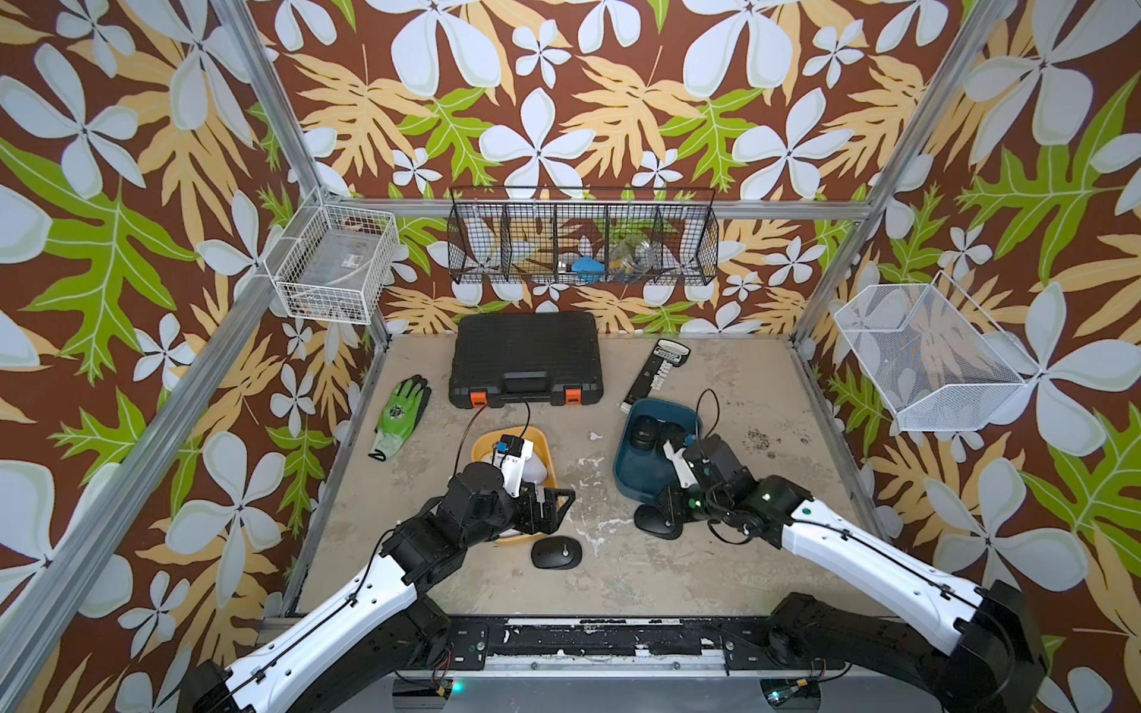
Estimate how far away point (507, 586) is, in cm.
82.2
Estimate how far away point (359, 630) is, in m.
0.483
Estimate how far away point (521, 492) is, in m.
0.662
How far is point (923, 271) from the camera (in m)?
0.831
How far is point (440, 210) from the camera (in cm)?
92.4
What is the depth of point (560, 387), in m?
1.026
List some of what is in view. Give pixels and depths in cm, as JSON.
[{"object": "black mouse", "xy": [548, 552], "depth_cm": 83.8}, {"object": "black wire basket back", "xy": [516, 235], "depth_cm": 99.2}, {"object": "black base rail", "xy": [468, 644], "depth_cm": 75.6}, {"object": "green work glove", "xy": [401, 412], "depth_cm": 104.1}, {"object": "black tool case", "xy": [510, 356], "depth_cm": 110.7}, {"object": "blue object in basket", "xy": [591, 270], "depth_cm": 94.9}]
